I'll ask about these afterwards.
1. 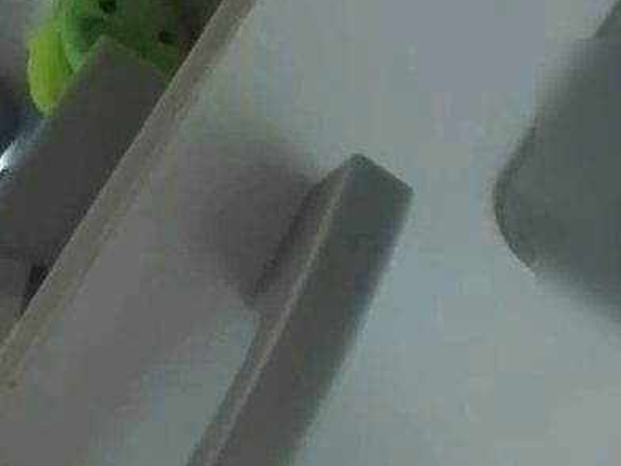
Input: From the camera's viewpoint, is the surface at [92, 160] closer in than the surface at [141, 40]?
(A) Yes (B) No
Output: (A) Yes
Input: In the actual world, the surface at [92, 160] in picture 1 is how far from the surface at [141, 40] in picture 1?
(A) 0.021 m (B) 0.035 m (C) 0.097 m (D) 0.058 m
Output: (C) 0.097 m
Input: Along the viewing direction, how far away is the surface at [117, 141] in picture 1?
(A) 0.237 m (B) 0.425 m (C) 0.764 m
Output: (A) 0.237 m
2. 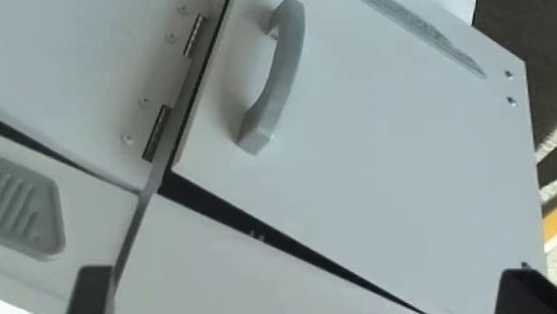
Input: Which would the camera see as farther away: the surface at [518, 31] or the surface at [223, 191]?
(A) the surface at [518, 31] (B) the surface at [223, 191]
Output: (A) the surface at [518, 31]
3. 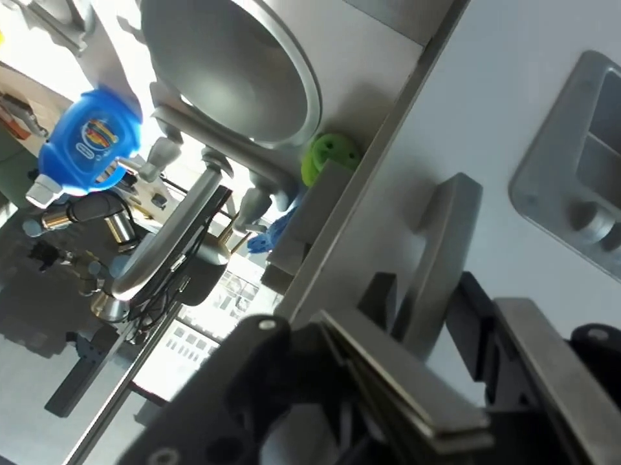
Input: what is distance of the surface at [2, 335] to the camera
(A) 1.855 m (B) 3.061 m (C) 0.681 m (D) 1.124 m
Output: (B) 3.061 m
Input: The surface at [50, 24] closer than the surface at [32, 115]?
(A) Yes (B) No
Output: (A) Yes
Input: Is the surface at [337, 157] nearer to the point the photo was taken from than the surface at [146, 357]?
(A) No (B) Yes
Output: (B) Yes
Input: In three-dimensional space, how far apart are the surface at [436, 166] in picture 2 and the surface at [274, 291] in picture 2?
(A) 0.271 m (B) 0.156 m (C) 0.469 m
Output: (B) 0.156 m
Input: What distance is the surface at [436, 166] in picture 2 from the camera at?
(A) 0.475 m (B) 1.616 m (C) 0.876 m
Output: (A) 0.475 m
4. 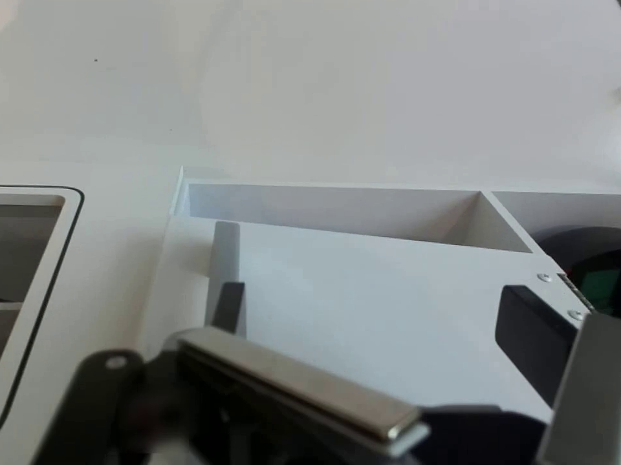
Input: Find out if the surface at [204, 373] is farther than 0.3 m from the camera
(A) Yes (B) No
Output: (B) No
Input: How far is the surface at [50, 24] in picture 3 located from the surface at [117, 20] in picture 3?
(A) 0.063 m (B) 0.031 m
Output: (A) 0.063 m
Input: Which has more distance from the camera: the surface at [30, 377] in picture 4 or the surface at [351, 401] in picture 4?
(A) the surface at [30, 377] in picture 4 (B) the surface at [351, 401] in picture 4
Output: (A) the surface at [30, 377] in picture 4
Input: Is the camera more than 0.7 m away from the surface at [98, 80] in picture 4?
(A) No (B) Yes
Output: (A) No
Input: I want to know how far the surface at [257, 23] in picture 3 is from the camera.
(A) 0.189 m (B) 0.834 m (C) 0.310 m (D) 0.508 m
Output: (C) 0.310 m
